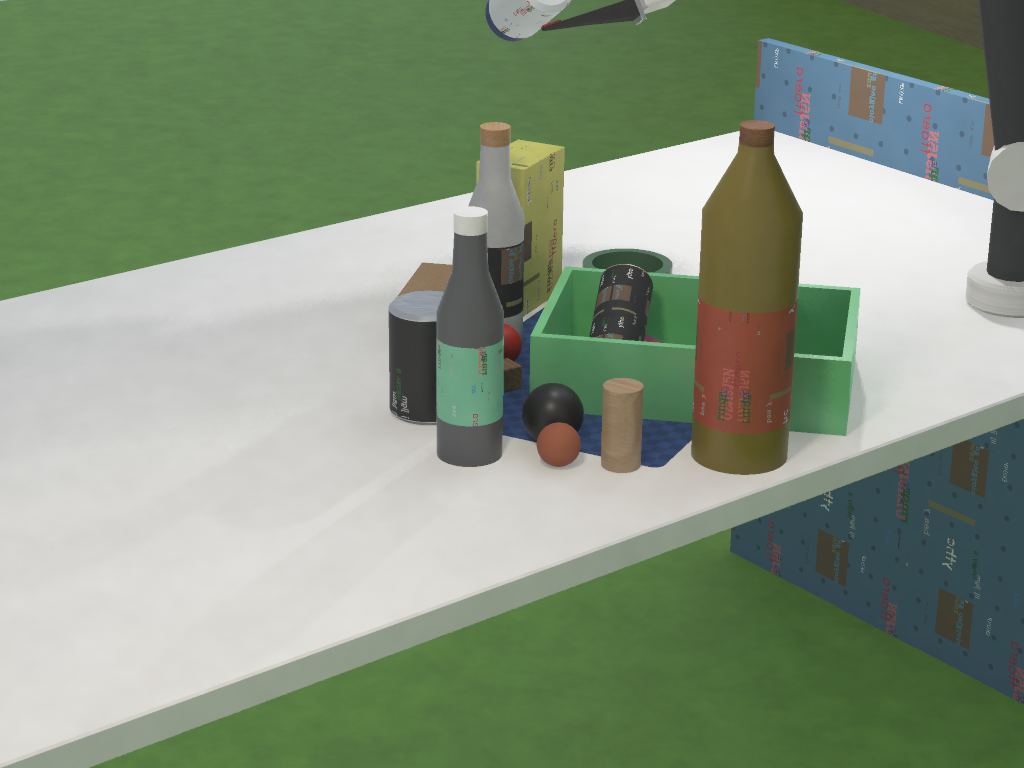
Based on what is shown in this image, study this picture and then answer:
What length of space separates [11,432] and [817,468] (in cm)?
74.2

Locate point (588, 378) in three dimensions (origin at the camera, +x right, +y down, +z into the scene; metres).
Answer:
(0.072, -0.005, 2.072)

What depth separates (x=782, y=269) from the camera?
189.8 centimetres

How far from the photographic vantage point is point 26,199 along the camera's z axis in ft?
15.720

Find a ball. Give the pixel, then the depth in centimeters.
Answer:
(552, 408), 198.7 centimeters

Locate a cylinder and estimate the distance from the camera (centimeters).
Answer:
(622,425), 194.7 centimeters

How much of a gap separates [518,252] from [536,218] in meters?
0.123

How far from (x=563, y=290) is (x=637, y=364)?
166 mm

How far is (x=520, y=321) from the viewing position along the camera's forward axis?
7.303 ft

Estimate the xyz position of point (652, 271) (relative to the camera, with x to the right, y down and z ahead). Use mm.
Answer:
(152, -121, 2370)

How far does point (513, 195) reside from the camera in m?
2.177

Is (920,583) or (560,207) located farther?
(920,583)

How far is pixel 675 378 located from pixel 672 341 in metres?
0.196

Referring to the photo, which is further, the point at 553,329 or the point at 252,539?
the point at 553,329

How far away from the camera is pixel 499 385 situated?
1.961 metres

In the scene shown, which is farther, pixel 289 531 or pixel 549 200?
pixel 549 200

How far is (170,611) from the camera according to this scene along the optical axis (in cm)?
172.0

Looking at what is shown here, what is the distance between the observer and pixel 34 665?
1.641 meters

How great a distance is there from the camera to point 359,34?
621.2 cm
